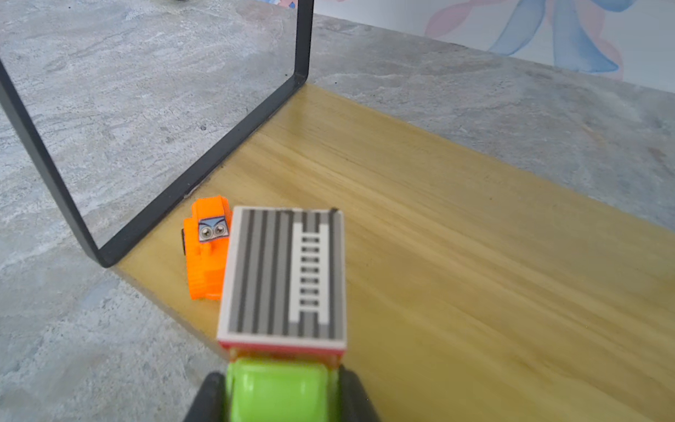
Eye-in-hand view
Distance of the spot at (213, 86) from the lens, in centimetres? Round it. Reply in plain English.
Along the camera's viewing axis, the spot at (213, 86) is 30cm out.
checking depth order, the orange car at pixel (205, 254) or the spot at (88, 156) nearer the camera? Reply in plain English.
Between the spot at (88, 156) and the orange car at pixel (205, 254), the nearer to the camera turns out to be the orange car at pixel (205, 254).
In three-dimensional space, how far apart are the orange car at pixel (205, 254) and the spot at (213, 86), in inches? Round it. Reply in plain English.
The distance of the orange car at pixel (205, 254) from the spot at (213, 86) is about 7in.
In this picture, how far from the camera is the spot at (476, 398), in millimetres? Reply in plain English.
The distance between the lens and the spot at (476, 398) is 170mm.
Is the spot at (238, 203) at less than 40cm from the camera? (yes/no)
Yes.
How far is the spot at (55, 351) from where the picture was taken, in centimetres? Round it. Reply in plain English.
The spot at (55, 351) has a depth from the camera of 16cm.
